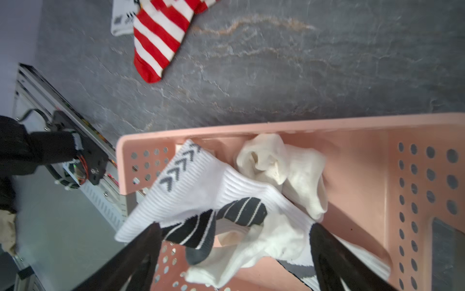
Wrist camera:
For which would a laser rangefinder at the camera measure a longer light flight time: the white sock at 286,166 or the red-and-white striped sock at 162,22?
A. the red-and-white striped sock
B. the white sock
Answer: A
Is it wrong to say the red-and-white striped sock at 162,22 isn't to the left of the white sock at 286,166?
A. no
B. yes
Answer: B
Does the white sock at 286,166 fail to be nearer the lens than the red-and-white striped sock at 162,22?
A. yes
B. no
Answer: B
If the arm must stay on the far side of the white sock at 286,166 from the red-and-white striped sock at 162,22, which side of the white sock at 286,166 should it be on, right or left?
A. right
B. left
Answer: A
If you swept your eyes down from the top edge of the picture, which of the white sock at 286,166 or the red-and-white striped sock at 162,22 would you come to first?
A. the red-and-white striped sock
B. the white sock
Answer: A
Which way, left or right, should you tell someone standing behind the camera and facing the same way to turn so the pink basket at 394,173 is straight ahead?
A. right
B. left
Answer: A
